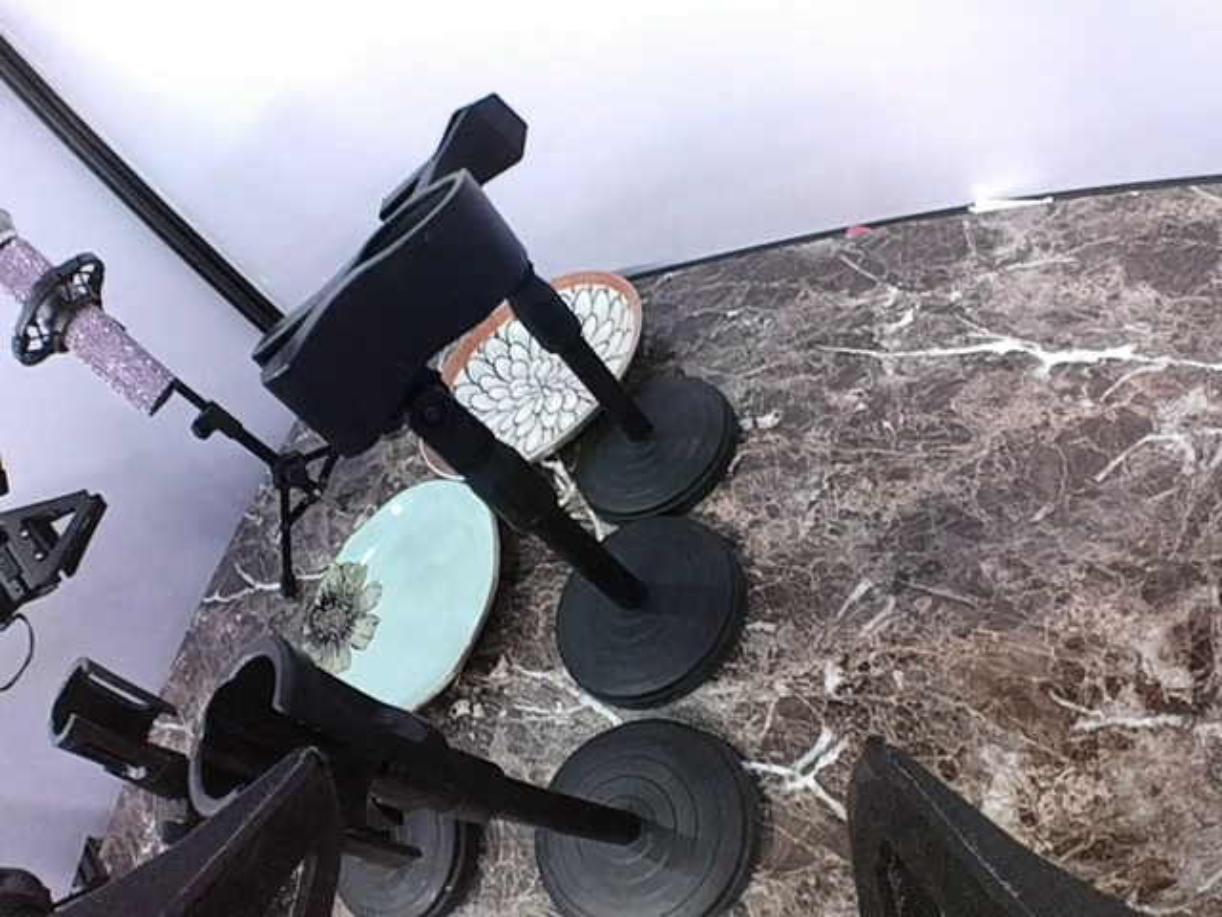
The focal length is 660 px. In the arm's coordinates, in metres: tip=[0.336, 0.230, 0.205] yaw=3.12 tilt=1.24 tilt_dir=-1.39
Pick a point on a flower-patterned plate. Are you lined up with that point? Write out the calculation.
Flower-patterned plate: pixel (396, 616)
Where the gripper would land if lowered straight down: (837, 867)
Error right in the image: about -0.276 m
Error up in the image: about 0.195 m
Image right, in the arm's axes = (cos(yaw), sin(yaw)) = (cos(3.12), sin(3.12)) = (-1.000, 0.022)
Image up, in the arm's axes = (-sin(yaw), cos(yaw)) = (-0.022, -1.000)
Move = error right * image right + error up * image up = -0.276 * (-1.000, 0.022) + 0.195 * (-0.022, -1.000) = (0.272, -0.201) m
Target = tip + move = (0.336, 0.230) + (0.272, -0.201) = (0.608, 0.029) m
Length of the move = sqrt(0.272^2 + (-0.201)^2) = 0.338 m
Lined up (within 0.02 m)? 0.338 >= 0.02, so no
